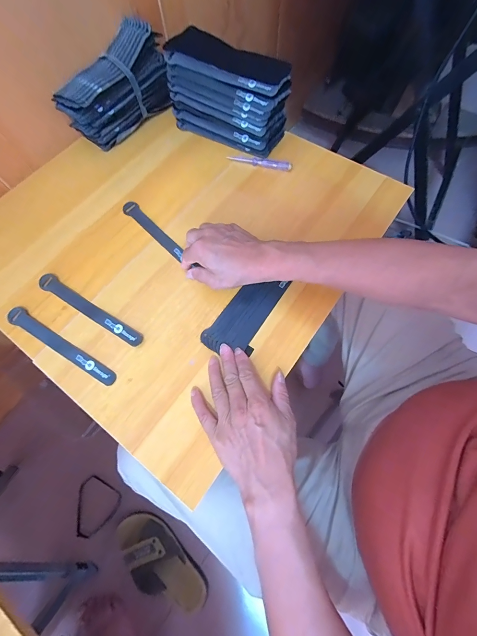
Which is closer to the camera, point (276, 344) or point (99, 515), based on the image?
point (276, 344)

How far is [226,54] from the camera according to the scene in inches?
18.90

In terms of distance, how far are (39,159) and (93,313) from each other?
0.346 m

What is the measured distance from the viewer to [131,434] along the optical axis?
1.165 ft

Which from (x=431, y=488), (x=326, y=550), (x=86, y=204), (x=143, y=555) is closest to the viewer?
(x=431, y=488)

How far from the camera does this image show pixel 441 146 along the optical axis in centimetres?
123.0

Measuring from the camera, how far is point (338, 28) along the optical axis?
110.6 cm

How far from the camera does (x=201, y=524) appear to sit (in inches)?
14.49

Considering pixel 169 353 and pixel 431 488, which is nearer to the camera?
pixel 431 488

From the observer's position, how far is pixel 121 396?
37.8cm

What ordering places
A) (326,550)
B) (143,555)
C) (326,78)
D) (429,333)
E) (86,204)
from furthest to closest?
(326,78)
(143,555)
(86,204)
(429,333)
(326,550)

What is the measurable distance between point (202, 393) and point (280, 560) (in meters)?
0.188

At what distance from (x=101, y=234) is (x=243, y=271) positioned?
10.94 inches

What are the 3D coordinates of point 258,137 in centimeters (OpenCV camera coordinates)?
(3.5, -31.5, 49.6)

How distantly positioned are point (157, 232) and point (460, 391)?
47.4cm

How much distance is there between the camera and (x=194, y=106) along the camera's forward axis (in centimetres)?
51.0

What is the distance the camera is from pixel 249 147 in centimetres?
52.3

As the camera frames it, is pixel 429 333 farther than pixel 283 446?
Yes

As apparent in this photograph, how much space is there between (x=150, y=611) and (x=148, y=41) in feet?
4.153

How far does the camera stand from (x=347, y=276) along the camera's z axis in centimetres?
34.3

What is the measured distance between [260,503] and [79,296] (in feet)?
1.235

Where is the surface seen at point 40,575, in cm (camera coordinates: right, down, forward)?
(-42.3, 54.9, 60.5)

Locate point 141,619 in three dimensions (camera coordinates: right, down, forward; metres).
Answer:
(-0.243, 0.755, 0.711)
